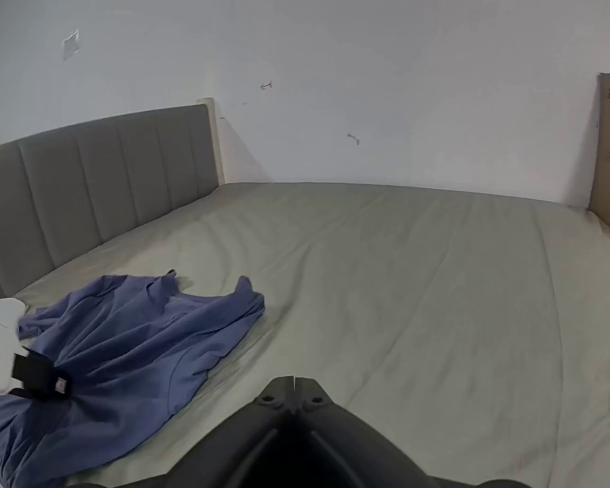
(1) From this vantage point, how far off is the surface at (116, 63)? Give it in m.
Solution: approximately 1.288 m
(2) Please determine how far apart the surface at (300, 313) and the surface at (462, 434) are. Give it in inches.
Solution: approximately 10.4 in
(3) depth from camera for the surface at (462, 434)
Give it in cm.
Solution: approximately 23.2 cm
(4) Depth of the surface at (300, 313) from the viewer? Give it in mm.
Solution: approximately 429 mm
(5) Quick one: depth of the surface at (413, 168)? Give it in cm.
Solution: approximately 103.5 cm
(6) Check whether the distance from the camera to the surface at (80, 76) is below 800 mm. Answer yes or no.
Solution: no
